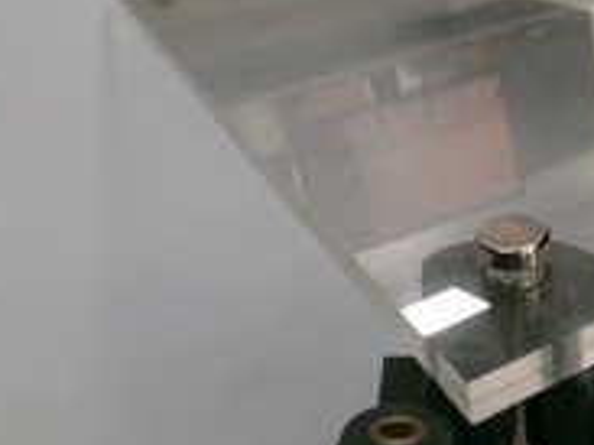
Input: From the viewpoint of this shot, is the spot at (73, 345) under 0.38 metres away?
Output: yep
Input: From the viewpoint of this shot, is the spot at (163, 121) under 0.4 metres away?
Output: yep
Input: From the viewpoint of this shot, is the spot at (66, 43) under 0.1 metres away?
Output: nope
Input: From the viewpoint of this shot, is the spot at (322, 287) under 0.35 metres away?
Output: yep
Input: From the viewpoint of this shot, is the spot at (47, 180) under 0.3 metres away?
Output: yep
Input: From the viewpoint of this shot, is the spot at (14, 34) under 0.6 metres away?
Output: yep
